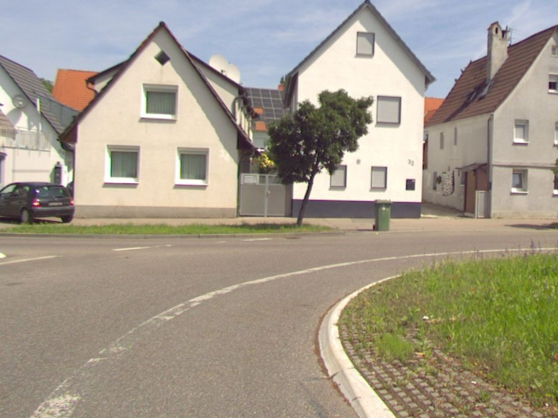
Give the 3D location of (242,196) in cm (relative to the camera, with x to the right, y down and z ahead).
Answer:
(-143, -54, 2492)

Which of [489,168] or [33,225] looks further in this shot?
[489,168]

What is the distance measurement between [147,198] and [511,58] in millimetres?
18681

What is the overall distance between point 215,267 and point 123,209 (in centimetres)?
1356

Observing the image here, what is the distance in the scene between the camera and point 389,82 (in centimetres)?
2467

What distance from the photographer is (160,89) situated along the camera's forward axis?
959 inches

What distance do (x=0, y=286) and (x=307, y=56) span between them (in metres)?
17.0

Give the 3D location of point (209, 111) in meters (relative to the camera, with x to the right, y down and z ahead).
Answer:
(-2.73, -3.83, 24.29)

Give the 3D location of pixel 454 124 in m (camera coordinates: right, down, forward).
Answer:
(9.14, -4.27, 29.51)

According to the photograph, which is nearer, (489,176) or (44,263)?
(44,263)

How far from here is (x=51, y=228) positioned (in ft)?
65.7

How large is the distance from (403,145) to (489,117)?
4.42 m

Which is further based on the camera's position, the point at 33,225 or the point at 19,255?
the point at 33,225

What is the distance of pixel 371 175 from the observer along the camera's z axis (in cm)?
2498

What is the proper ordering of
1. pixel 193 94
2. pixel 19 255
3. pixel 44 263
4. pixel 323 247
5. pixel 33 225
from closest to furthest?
1. pixel 44 263
2. pixel 19 255
3. pixel 323 247
4. pixel 33 225
5. pixel 193 94

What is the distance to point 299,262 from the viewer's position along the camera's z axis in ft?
40.8

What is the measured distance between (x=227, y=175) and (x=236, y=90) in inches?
152

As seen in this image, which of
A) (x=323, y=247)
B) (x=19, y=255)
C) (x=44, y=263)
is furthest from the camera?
(x=323, y=247)

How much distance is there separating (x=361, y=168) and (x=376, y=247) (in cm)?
978

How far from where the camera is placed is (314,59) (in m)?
24.6

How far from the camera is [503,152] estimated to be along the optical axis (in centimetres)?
2528

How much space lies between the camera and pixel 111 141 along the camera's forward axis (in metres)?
24.3

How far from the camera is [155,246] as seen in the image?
16.3 m
